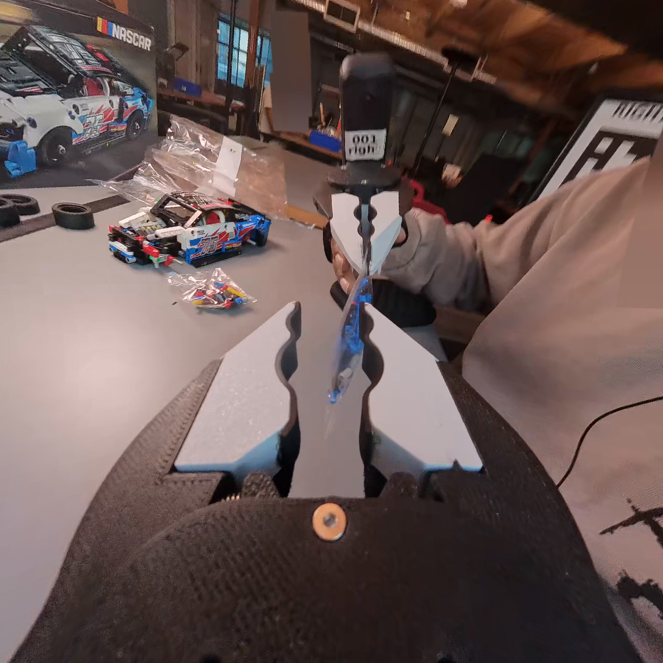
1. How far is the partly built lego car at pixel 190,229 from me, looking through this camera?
The partly built lego car at pixel 190,229 sits about 390 mm away.
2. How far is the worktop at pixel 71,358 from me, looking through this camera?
The worktop at pixel 71,358 sits about 238 mm away.
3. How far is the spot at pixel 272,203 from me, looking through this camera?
The spot at pixel 272,203 sits about 582 mm away.
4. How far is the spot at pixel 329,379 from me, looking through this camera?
The spot at pixel 329,379 sits about 307 mm away.
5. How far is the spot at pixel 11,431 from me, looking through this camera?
The spot at pixel 11,431 sits about 185 mm away.
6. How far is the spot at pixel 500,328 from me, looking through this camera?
The spot at pixel 500,328 sits about 327 mm away.
